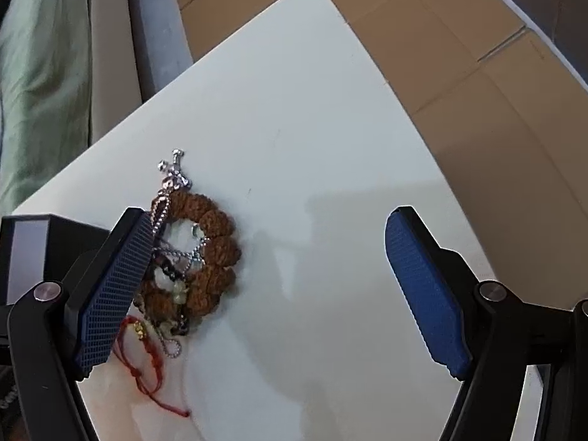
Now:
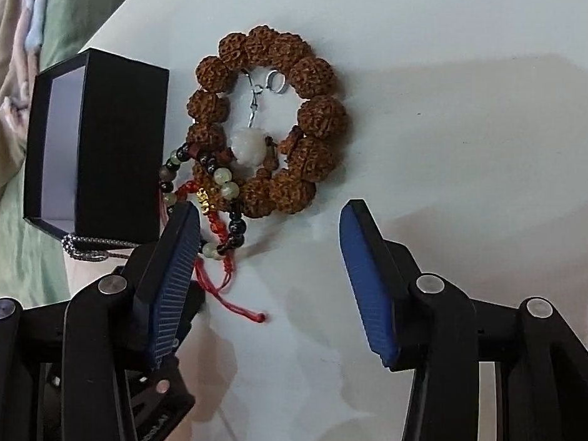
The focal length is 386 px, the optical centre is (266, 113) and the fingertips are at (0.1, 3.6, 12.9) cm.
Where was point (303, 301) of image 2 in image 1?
[215, 397]
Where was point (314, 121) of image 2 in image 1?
[215, 253]
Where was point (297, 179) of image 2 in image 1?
[204, 292]
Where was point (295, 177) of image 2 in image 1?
[202, 291]
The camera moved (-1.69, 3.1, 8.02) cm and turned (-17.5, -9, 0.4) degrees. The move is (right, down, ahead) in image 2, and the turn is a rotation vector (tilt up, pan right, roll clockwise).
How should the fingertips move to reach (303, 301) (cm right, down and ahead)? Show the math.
In image 1: (215, 397)
Lens distortion: too large to triangulate
Estimated depth ≈ 15.6 cm
Right of the camera ≈ 1.7 cm
Down from the camera ≈ 8.3 cm
Offset = (right, down, depth) - fingertips = (1.7, 8.3, 15.6) - (0.1, 3.6, 12.9) = (1.6, 4.7, 2.7) cm
Between the fingers? no
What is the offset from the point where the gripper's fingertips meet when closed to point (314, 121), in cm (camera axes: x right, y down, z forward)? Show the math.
In image 1: (215, 253)
Lens distortion: too large to triangulate
Estimated depth ≈ 15.2 cm
Right of the camera = (x - centre x) × depth / focal length = (314 - 266) × 15.2 / 386 = 1.9 cm
Down from the camera = (y - centre y) × depth / focal length = (121 - 113) × 15.2 / 386 = 0.3 cm
Offset = (right, down, depth) - fingertips = (1.9, 0.3, 15.2) - (0.1, 3.6, 12.9) = (1.8, -3.3, 2.3) cm
Between the fingers? no
